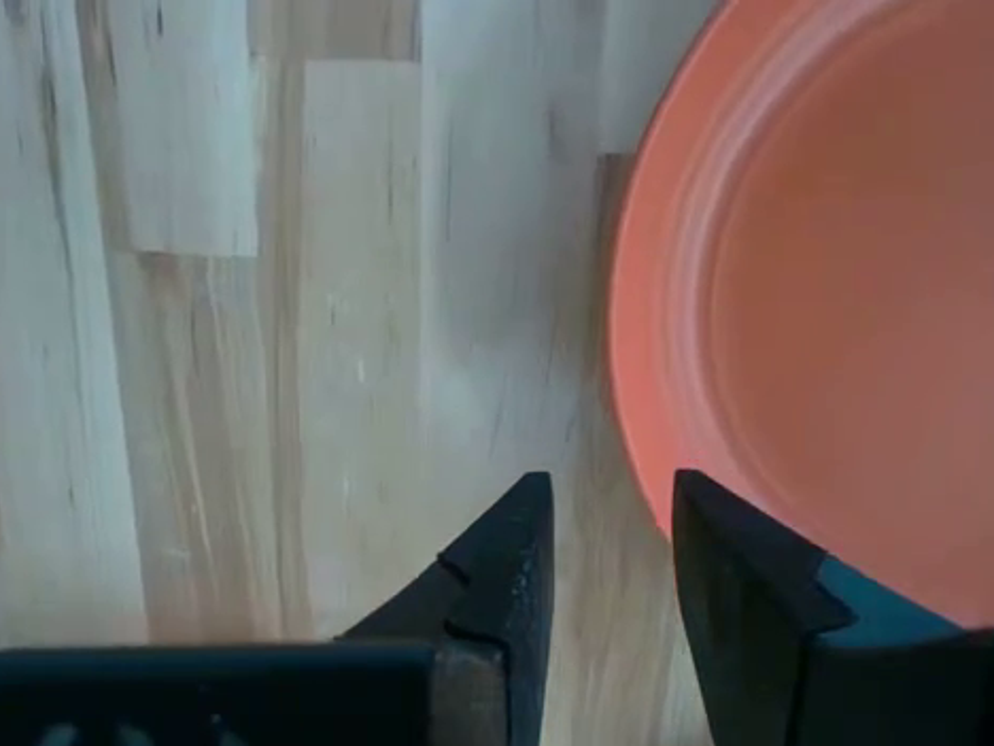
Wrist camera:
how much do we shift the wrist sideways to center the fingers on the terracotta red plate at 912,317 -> Right by 0.081m.
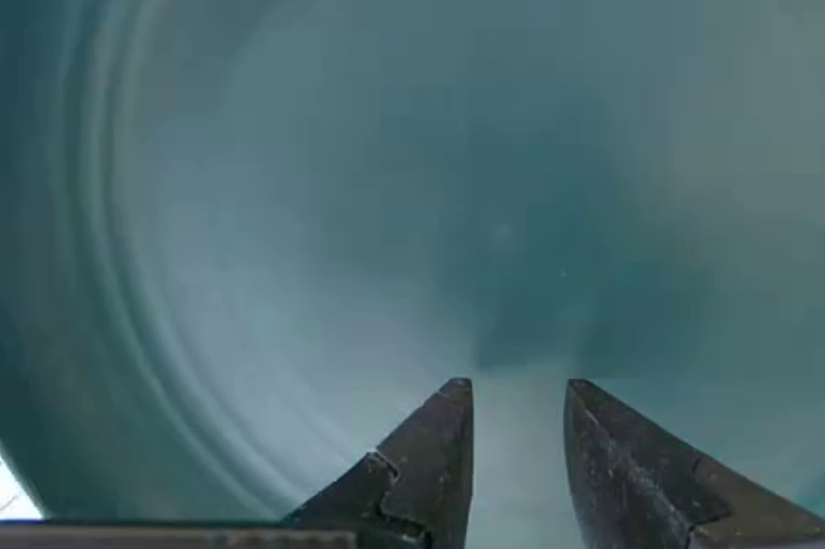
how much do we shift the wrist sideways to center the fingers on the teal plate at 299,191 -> Left by 0.043m.
